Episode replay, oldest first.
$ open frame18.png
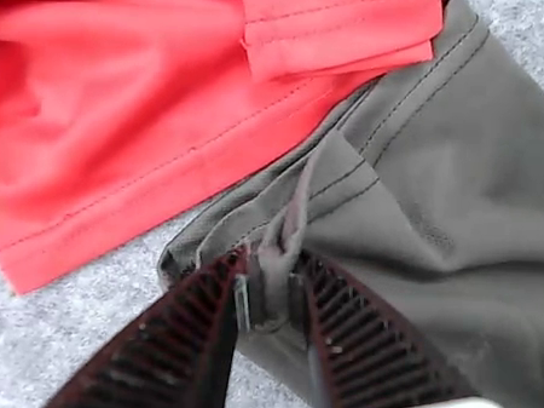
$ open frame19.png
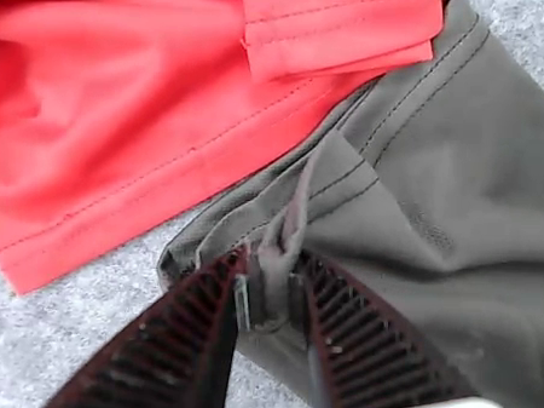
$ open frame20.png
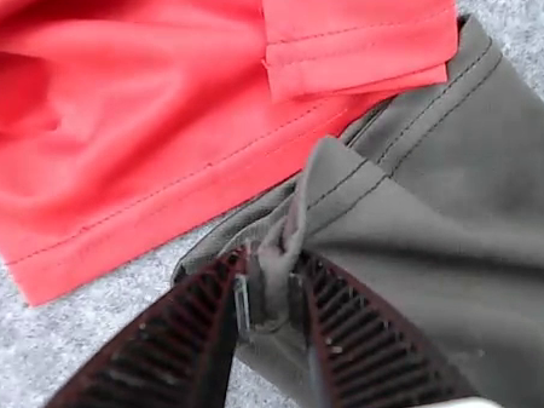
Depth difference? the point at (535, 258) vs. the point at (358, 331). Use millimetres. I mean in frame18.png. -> 86
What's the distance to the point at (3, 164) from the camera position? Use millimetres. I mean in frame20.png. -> 180
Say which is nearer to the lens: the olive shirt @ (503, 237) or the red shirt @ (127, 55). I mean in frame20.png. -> red shirt
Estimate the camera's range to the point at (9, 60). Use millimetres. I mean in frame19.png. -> 163
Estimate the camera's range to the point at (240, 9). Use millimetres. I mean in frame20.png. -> 160
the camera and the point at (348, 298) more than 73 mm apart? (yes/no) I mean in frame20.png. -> yes
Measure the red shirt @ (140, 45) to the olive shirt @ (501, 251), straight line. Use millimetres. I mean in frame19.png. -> 133
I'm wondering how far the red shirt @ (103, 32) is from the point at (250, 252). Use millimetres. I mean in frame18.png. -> 75
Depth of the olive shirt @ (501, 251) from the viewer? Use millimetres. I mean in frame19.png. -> 184
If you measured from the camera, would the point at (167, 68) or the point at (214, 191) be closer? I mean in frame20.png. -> point at (167, 68)
